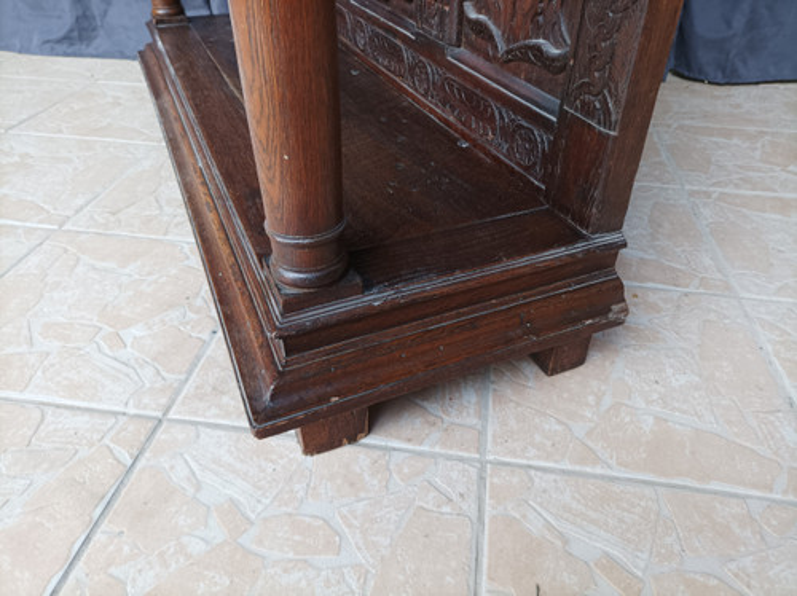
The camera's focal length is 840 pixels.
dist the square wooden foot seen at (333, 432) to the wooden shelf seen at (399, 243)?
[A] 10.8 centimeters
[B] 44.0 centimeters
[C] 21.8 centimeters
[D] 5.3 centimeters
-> [C]
